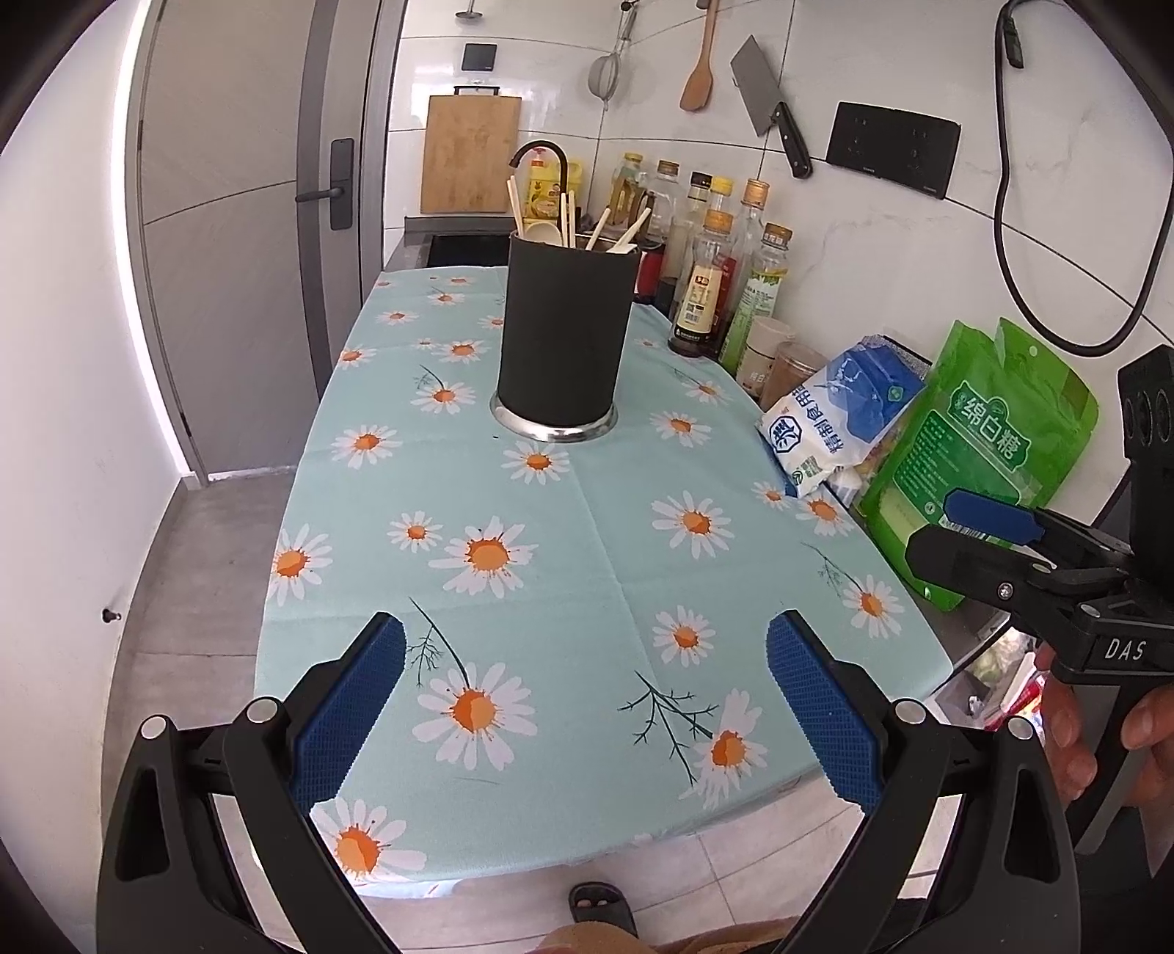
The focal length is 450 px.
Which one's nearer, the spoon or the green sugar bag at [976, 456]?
the green sugar bag
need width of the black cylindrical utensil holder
3.9 inches
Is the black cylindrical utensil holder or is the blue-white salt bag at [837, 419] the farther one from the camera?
the blue-white salt bag
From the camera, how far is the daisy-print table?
12.1 inches
